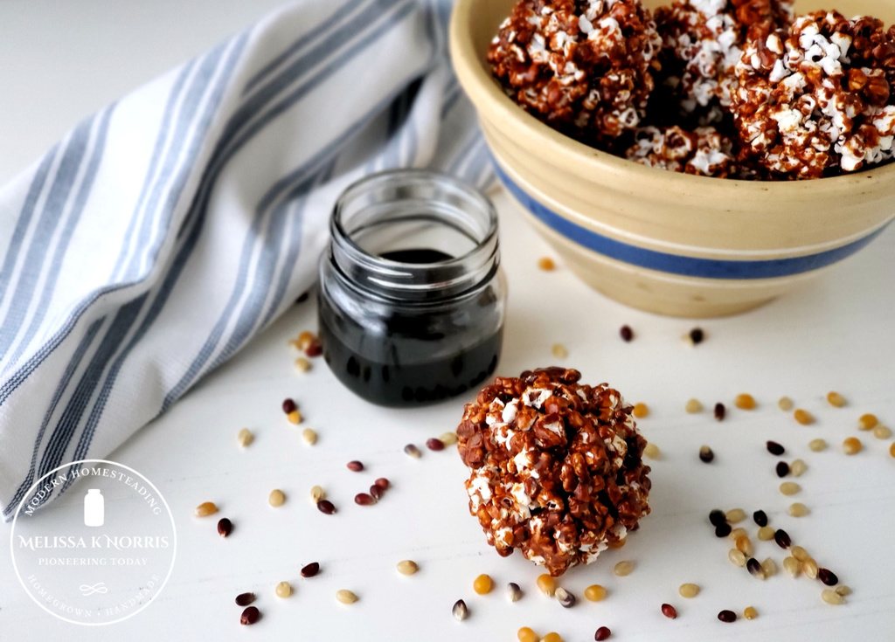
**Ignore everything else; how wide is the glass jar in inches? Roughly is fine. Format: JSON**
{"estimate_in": 3}

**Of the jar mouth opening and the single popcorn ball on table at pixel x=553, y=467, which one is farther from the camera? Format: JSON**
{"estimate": "jar mouth opening"}

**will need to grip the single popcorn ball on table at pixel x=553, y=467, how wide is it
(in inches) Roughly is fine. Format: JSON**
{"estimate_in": 3}

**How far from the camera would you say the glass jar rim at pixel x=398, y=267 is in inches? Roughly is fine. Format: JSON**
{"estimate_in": 21}

